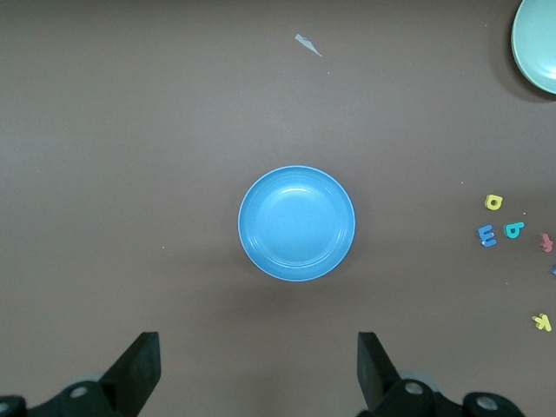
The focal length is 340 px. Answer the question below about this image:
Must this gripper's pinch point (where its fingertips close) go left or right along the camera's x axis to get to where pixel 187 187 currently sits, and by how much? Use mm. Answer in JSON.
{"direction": "left", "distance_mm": 153}

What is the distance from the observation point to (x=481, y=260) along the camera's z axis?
59.4cm

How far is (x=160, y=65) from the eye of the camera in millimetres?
568

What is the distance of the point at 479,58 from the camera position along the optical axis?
0.56 meters

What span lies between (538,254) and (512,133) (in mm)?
219

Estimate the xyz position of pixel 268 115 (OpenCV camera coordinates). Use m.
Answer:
(-0.020, -0.164, 0.574)

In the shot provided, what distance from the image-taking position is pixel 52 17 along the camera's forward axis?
0.56 meters

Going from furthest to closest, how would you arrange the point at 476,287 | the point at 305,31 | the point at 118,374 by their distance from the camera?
the point at 476,287 > the point at 305,31 > the point at 118,374

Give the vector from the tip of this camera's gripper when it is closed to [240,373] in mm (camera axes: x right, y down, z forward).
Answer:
(-65, 239, 460)

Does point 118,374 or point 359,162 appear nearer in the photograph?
point 118,374

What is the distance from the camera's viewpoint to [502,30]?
554 mm

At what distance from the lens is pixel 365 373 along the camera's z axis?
13.8cm

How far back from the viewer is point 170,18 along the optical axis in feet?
1.84

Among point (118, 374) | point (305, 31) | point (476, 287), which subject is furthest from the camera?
point (476, 287)

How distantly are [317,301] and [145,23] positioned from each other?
0.56 meters

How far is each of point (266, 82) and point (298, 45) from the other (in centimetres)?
8.1

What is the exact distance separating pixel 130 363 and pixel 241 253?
0.48 m

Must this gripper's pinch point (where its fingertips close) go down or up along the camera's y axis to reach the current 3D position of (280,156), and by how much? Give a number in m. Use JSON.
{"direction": "up", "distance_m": 0.158}

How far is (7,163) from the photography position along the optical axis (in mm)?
590

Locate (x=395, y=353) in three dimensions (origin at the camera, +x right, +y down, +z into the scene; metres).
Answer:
(0.211, 0.258, 0.614)

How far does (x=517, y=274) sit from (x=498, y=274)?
0.03 m

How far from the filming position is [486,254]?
1.944 ft

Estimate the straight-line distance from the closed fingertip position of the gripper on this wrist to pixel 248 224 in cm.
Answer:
41.7

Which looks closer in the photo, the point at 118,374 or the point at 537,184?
the point at 118,374

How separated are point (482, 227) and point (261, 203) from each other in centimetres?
39.0

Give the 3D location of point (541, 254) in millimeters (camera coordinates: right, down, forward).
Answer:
(463, 76, 591)
